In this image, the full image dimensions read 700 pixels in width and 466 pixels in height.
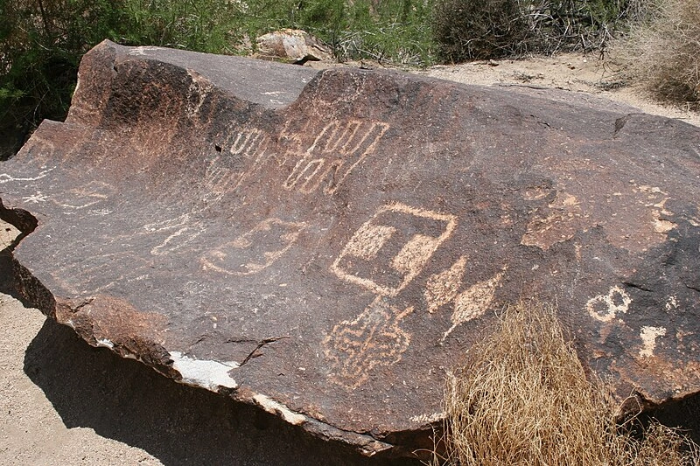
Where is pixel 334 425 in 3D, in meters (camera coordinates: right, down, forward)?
(-0.04, 0.52, 1.95)

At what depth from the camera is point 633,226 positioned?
2055mm

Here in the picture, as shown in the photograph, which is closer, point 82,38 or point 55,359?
point 55,359

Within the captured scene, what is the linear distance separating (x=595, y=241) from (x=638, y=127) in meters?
0.67

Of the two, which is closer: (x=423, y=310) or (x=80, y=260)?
(x=423, y=310)

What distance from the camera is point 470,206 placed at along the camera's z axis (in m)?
2.27

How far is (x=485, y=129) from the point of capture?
247cm

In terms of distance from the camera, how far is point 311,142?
9.30 ft

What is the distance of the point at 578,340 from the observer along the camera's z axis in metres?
1.91

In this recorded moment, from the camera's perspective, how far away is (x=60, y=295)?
2.37 m

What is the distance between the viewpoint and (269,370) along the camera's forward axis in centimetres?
209

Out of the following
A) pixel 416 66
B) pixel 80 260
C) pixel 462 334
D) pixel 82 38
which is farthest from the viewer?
pixel 416 66

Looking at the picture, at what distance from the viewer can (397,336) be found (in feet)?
6.83

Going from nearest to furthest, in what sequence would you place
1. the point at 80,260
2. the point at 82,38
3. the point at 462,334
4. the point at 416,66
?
1. the point at 462,334
2. the point at 80,260
3. the point at 82,38
4. the point at 416,66

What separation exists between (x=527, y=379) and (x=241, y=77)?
2250 mm

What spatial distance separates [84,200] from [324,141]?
43.2 inches

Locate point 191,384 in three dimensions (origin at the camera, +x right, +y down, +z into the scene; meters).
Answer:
(-0.46, 0.44, 2.11)

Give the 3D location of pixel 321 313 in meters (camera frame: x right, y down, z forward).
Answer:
(-0.09, 0.25, 2.21)

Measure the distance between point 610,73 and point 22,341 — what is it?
5.42m

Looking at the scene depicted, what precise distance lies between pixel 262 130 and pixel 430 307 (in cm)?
127

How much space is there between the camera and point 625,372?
186cm

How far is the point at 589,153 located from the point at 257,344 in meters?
1.21

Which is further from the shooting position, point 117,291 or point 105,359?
point 105,359
